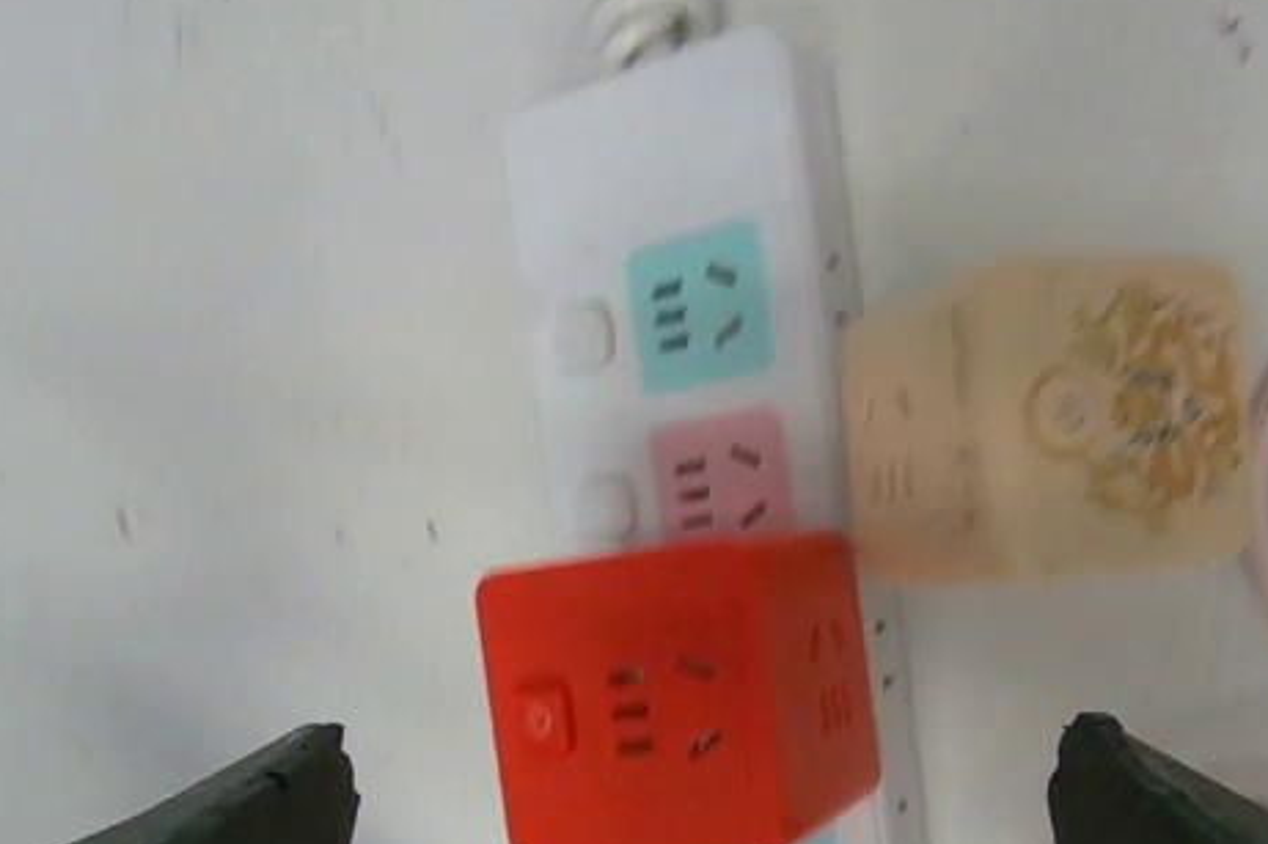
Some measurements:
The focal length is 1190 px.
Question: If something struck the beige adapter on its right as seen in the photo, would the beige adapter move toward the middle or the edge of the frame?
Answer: the middle

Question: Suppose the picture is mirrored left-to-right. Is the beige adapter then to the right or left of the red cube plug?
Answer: left

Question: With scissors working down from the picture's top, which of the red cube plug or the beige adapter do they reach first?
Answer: the beige adapter

